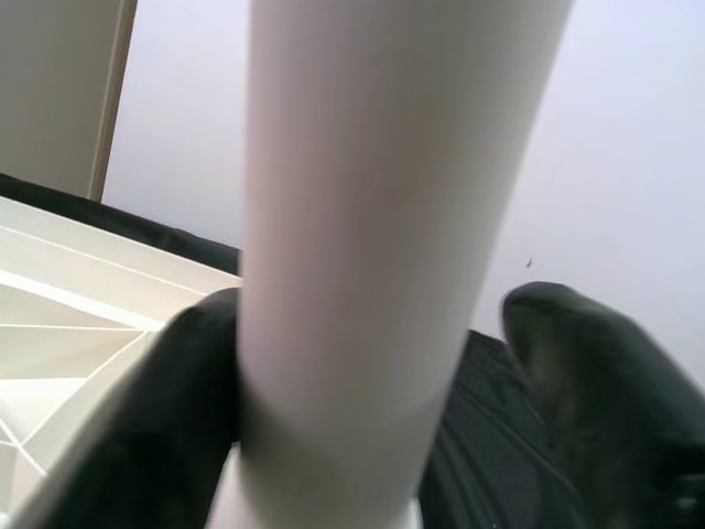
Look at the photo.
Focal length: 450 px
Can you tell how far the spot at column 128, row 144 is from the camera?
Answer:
56.4 centimeters
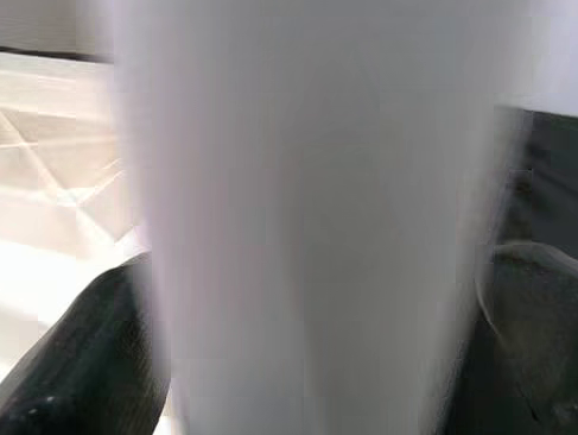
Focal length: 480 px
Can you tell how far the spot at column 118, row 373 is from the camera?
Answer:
6.3 centimeters
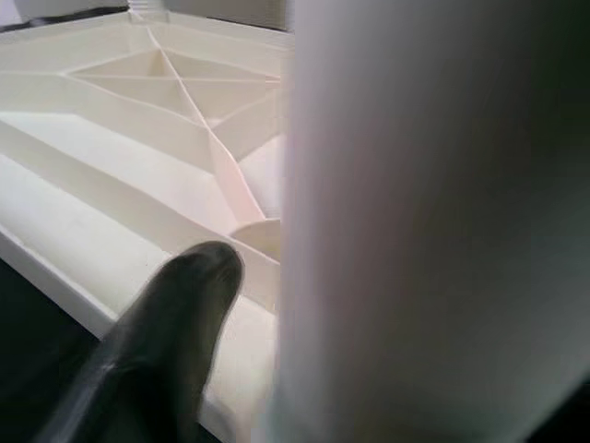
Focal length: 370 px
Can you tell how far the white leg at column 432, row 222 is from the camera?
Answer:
6.1 centimeters
